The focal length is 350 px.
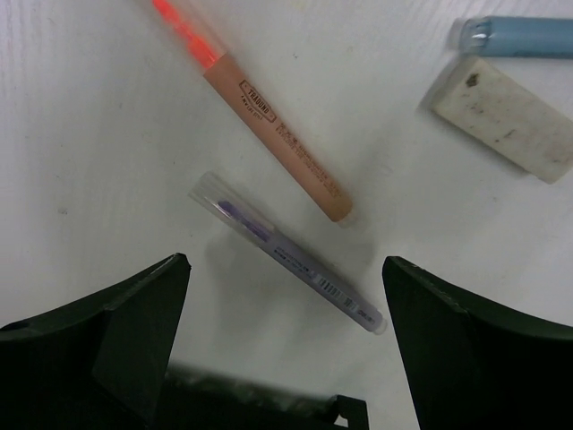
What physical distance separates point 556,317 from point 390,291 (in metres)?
0.103

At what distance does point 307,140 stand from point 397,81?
38 millimetres

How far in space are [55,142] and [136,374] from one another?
0.342ft

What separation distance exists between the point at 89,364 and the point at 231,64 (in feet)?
0.315

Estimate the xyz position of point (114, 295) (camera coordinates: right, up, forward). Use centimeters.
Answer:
(-4.7, -2.3, 9.8)

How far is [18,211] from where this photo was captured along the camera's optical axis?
16.9 centimetres

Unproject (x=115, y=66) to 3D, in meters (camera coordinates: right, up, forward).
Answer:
(-0.061, 0.054, 0.128)

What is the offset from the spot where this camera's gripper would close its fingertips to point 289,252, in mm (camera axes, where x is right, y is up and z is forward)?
(3, 3, 12)

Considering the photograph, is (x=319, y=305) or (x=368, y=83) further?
(x=319, y=305)

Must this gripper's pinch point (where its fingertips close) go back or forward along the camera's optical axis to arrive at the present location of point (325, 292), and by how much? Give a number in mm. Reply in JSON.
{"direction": "forward", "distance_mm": 19}

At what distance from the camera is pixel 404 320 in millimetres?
121

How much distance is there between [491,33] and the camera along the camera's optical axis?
107 mm

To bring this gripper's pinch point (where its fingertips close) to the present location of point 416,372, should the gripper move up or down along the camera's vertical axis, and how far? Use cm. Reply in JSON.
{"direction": "down", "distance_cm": 2.9}

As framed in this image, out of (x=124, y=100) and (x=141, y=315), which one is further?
(x=124, y=100)

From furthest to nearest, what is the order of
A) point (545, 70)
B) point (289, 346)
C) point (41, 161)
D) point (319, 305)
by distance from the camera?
point (289, 346), point (319, 305), point (41, 161), point (545, 70)

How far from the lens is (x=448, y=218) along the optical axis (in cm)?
14.9

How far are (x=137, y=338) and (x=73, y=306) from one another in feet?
0.067

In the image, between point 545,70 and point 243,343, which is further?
point 243,343

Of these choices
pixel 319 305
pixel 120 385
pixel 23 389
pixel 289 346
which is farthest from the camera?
pixel 289 346

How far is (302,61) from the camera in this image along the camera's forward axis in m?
0.122

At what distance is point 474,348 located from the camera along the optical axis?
2.95 inches

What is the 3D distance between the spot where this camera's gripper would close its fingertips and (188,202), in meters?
0.050

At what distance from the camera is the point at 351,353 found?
0.203 meters

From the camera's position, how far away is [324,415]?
0.227 meters

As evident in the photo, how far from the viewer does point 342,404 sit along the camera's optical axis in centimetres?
22.2

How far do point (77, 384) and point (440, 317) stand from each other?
87 millimetres

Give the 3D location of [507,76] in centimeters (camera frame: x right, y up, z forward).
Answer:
(7.1, 4.3, 11.1)
